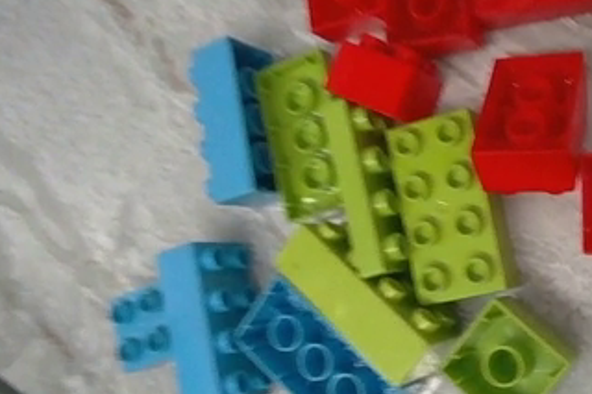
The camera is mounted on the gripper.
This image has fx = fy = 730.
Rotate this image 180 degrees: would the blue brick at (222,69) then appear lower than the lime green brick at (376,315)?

yes

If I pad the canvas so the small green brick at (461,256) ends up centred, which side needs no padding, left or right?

left

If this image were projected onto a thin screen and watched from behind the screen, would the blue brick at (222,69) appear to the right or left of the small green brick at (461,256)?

right

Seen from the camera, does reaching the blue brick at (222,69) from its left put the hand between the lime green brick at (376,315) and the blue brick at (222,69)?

no

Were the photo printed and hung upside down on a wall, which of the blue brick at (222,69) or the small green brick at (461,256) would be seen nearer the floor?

the blue brick

